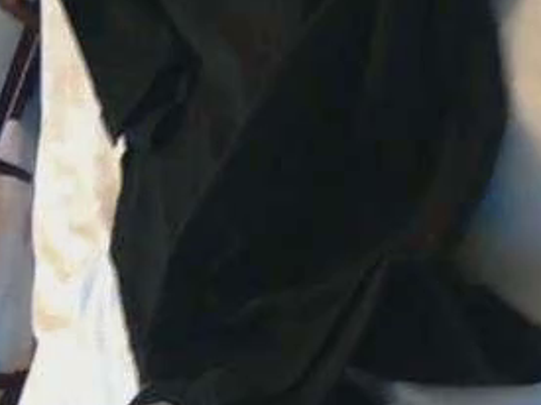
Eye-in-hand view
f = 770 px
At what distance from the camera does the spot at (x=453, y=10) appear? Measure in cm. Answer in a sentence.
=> Measured from the camera, the spot at (x=453, y=10) is 29.3 centimetres away.
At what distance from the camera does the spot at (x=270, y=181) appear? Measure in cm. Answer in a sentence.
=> Measured from the camera, the spot at (x=270, y=181) is 31.8 centimetres away.
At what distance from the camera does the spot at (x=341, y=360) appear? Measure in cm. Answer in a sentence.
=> Measured from the camera, the spot at (x=341, y=360) is 27.0 centimetres away.
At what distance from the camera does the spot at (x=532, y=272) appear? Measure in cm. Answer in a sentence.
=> Measured from the camera, the spot at (x=532, y=272) is 26.5 centimetres away.
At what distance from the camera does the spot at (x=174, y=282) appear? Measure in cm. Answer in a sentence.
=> Measured from the camera, the spot at (x=174, y=282) is 32.8 centimetres away.
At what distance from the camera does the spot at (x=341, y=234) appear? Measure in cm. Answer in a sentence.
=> Measured from the camera, the spot at (x=341, y=234) is 30.9 centimetres away.
